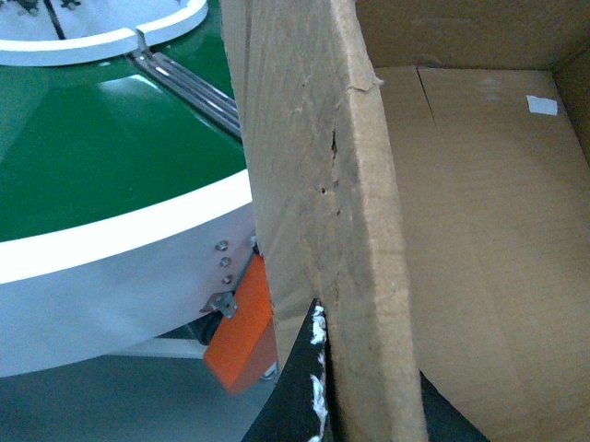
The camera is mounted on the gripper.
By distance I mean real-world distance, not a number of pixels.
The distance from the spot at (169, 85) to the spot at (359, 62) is 76.0 cm.
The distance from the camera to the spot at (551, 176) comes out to 31.3 cm.
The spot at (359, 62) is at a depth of 6.3 cm.
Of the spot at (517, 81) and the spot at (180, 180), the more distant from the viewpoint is the spot at (180, 180).
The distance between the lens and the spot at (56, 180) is 53.7 cm.
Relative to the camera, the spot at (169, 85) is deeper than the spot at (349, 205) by 66.0 cm.
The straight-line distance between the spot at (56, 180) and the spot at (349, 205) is 60.1 cm.
